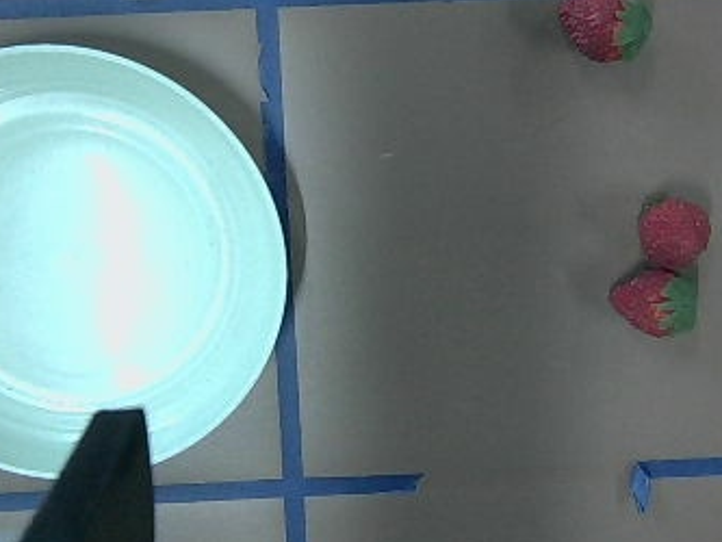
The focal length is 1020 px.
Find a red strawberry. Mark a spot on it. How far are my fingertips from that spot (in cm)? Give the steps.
Where the fingertips would meet: pixel (452, 433), depth ≈ 15.9 cm
Red strawberry: pixel (606, 22), depth ≈ 41.9 cm
Ahead = object depth − fingertip depth = 41.9 − 15.9 = 26.0 cm
Right of the fingertips ≈ 8.2 cm
Down from the fingertips ≈ -10.6 cm
Distance = √(ahead² + right² + down²) = √(26.0² + 8.2² + (-10.6)²) = 29.3 cm
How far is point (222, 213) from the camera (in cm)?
45.5
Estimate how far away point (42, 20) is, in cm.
44.5
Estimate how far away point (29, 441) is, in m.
0.472
